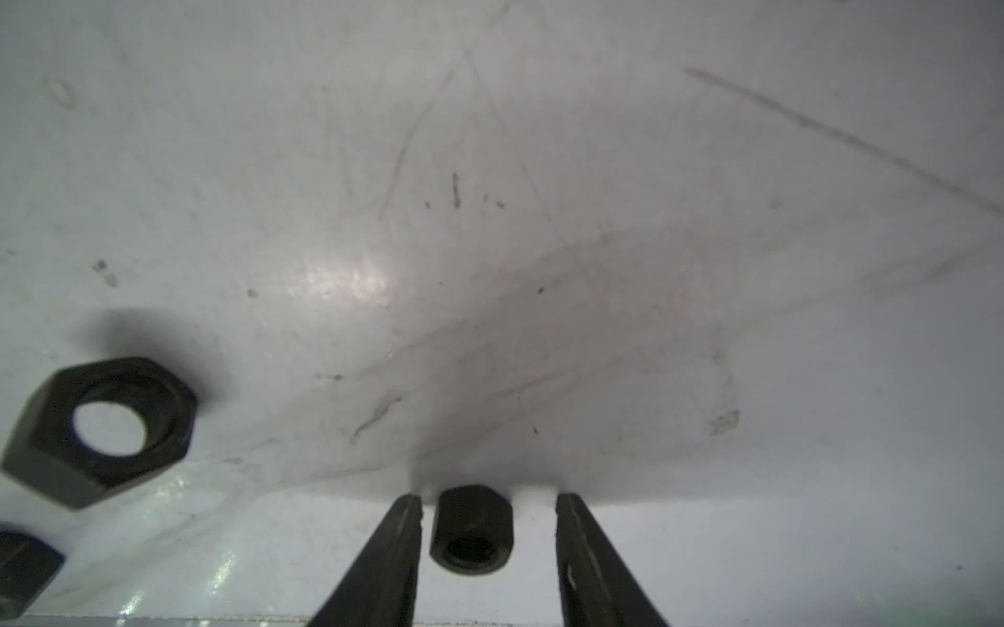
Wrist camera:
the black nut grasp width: 2 centimeters
